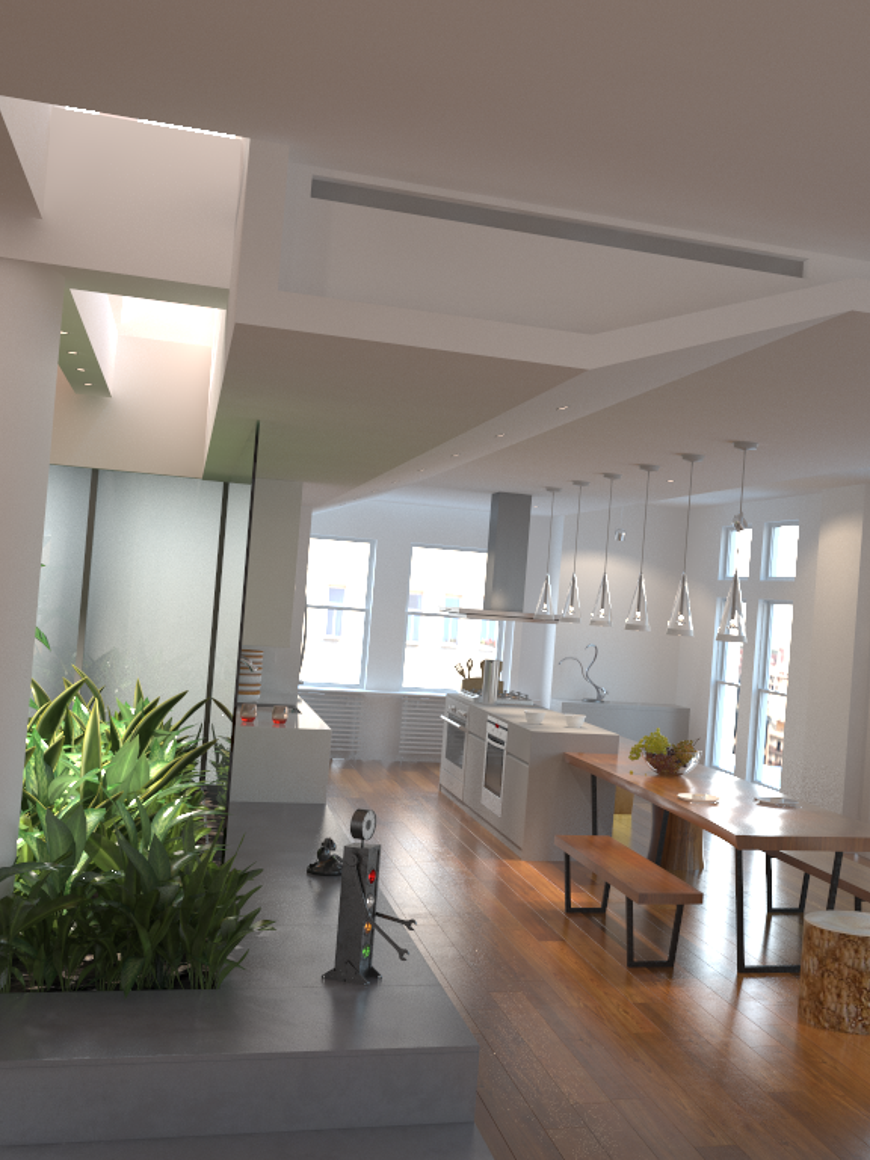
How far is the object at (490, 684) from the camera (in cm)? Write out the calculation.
Edges: (492, 658), (490, 703)
Physical size ≈ 34.7 cm
Apparent size = sqrt((492 - 490)^2 + (703 - 658)^2) = 45 px
Focal length ≈ 1340 px
Depth = focal length * physical size / apparent size = 1340 * 34.7 / 45 = 1033.3 cm
